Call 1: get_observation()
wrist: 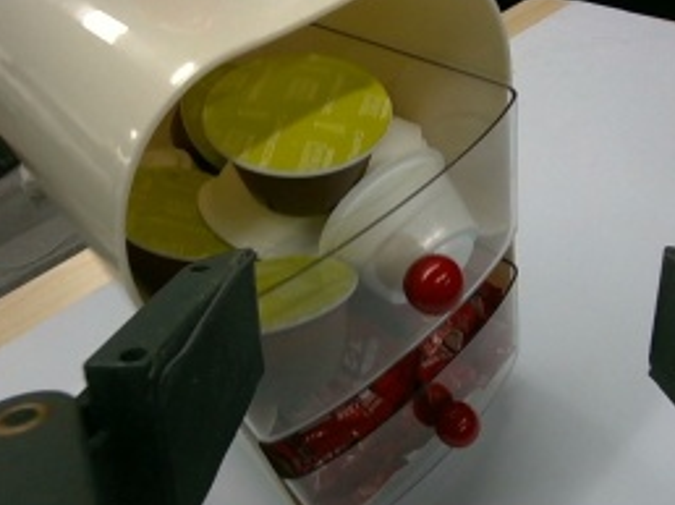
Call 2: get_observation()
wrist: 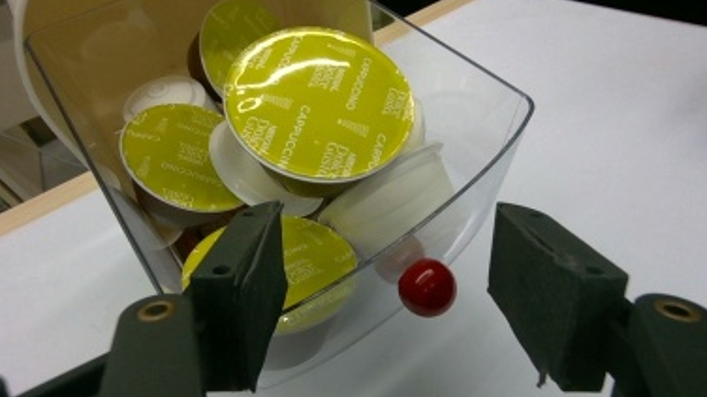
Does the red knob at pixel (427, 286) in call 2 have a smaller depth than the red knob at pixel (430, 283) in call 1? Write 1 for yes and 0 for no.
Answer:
1
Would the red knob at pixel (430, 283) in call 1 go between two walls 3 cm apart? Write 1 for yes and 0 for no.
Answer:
1
